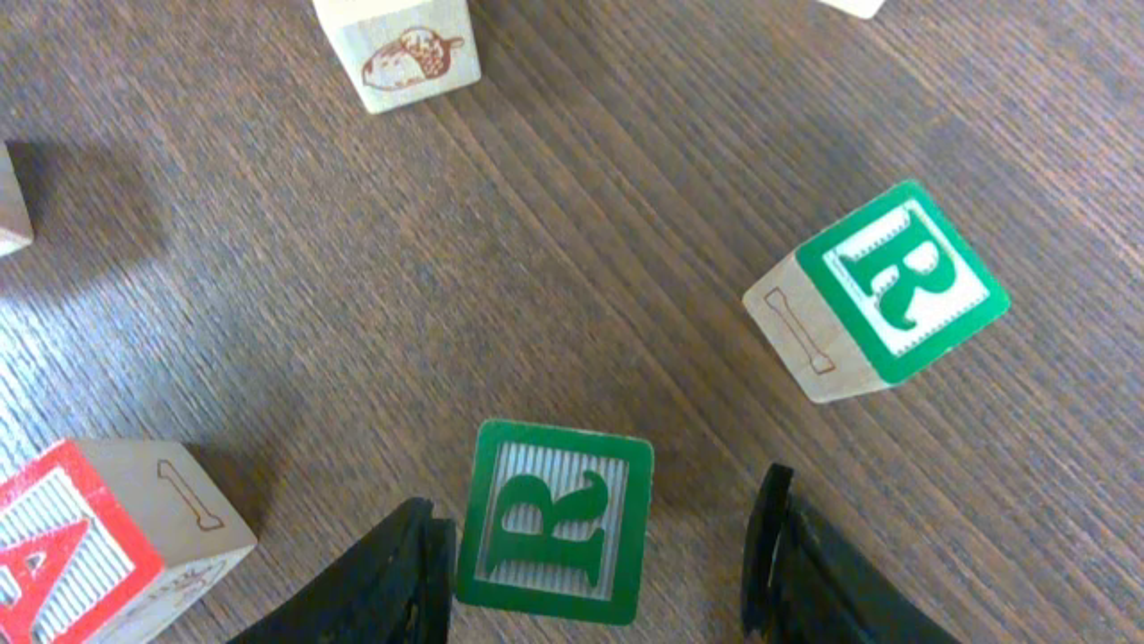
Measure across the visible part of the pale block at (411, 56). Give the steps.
Actual size ≈ 3.2 cm
Endpoints: (338, 56), (478, 56)
Size in pixels = 478 − 338 = 140 px
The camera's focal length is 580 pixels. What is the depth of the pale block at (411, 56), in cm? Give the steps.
Distance from the camera = focal length × actual size / size in pixels = 580 × 3.2 / 140 = 13.3 cm
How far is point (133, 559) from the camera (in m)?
0.094
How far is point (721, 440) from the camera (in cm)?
13.1
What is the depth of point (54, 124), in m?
0.145
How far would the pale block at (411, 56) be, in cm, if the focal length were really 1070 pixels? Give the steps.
Distance from the camera = focal length × actual size / size in pixels = 1070 × 3.2 / 140 = 24.5 cm
